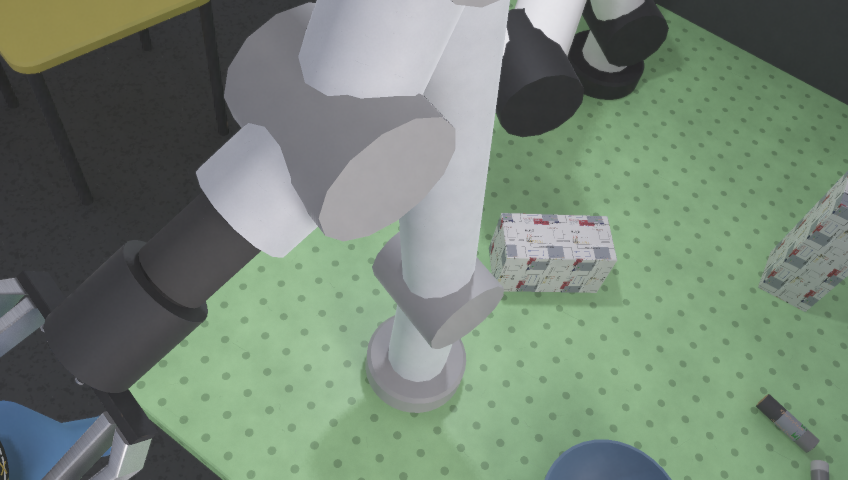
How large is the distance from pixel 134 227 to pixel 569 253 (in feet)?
4.13

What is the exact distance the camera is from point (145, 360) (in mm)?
391

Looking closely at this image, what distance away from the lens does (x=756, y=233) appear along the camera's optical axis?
1.01 meters

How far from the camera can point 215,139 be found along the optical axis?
6.415 ft

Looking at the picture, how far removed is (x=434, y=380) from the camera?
2.618ft

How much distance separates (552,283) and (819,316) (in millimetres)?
352

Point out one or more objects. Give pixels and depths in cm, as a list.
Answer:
- battery [787,423]: 84.0 cm

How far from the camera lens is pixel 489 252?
93.6 centimetres

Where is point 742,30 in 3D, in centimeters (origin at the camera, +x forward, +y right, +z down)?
(119.7, 50.9, -33.5)

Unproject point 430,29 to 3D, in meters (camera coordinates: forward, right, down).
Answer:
(0.329, 0.003, -0.092)

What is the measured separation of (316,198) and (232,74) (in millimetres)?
81

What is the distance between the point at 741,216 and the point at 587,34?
13.95 inches

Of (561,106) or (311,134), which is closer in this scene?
(311,134)

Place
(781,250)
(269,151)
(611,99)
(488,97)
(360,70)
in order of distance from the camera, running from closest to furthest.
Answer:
(360,70) < (269,151) < (488,97) < (781,250) < (611,99)

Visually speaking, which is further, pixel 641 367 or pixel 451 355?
pixel 641 367

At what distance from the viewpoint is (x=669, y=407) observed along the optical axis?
85.3 centimetres

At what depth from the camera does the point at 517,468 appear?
2.600 feet

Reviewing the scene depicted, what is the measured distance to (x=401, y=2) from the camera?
315mm
